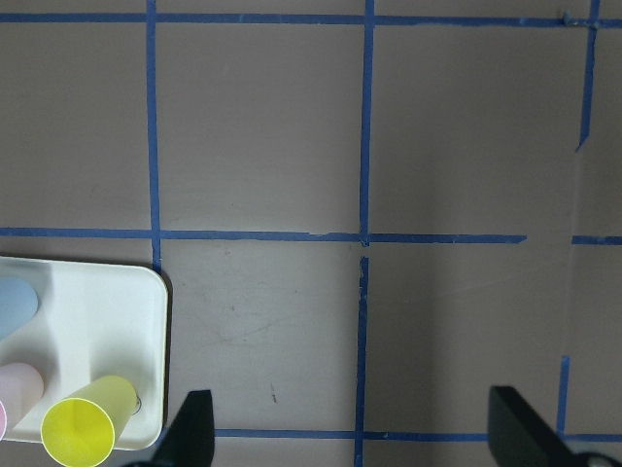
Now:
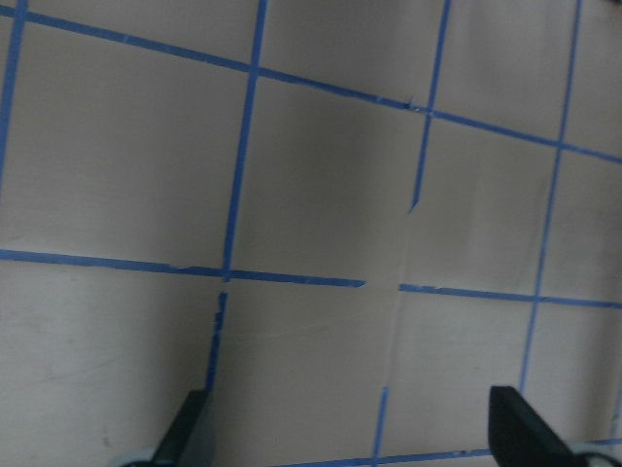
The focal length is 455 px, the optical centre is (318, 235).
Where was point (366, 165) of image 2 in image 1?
[515, 100]
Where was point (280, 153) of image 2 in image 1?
[409, 103]
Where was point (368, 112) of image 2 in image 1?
[511, 36]
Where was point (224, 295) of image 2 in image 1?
[365, 259]
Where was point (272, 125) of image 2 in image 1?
[398, 75]
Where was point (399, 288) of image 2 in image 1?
[573, 241]
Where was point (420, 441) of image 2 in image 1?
[613, 419]
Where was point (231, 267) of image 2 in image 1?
[369, 230]
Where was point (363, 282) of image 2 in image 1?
[524, 237]
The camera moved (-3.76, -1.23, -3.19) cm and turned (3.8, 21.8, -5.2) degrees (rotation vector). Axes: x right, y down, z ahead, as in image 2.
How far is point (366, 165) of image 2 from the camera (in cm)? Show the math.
Same point in image 1: (515, 100)
Lens distortion: small
With the camera's turn undone = (515, 100) rotated by (-3.8, -21.8, 5.2) degrees = (338, 152)
Parallax in x = 338 - 366 = -28 px
Pixels from centre = 338 - 318 = 20 px
Depth = (focal length × move right - pixels from centre × move ahead) / parallax = (455 × (-3.76) - 20 × (-3.19)) / (-28) = (-1710.8 - (-63.8)) / (-28) = -1647 / (-28) = 58.8 cm
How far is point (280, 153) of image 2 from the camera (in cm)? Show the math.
Same point in image 1: (409, 103)
Lens distortion: small
With the camera's turn undone = (409, 103) rotated by (-3.8, -21.8, 5.2) degrees = (244, 137)
Parallax in x = 244 - 280 = -36 px
Pixels from centre = 244 - 318 = -74 px
Depth = (focal length × move right - pixels from centre × move ahead) / parallax = (455 × (-3.76) - (-74) × (-3.19)) / (-36) = (-1710.8 - 236.06) / (-36) = -1946.86 / (-36) = 54.1 cm
